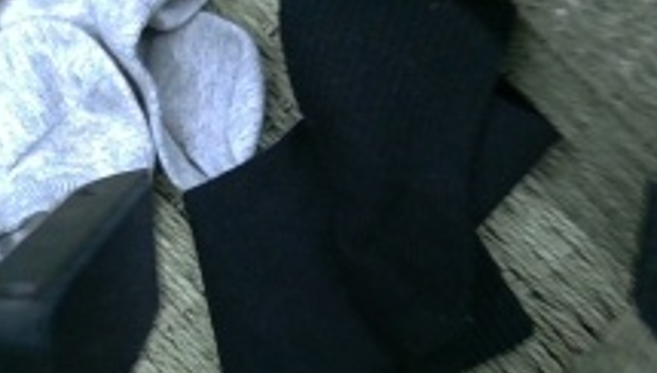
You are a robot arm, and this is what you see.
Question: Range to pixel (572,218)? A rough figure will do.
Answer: Roughly 235 millimetres.

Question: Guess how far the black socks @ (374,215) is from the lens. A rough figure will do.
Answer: I'd estimate 209 millimetres.

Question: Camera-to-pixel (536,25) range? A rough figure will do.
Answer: About 237 millimetres.

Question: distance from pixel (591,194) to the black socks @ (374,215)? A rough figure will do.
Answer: Best guess: 84 millimetres.

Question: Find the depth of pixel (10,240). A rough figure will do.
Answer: About 199 millimetres from the camera.

